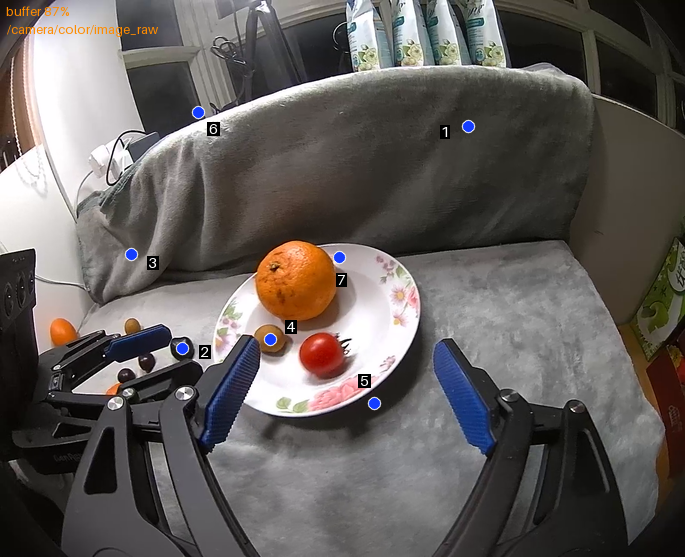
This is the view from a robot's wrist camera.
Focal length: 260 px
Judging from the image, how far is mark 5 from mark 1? 24.1 centimeters.
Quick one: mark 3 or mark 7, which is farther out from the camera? Mark 3.
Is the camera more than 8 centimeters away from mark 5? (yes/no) Yes.
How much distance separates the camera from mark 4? 21.3 centimeters.
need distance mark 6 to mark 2 101.9 centimeters.
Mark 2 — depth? 23.0 centimeters.
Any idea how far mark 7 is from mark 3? 37.1 centimeters.
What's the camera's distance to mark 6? 80.7 centimeters.
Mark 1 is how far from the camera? 19.2 centimeters.
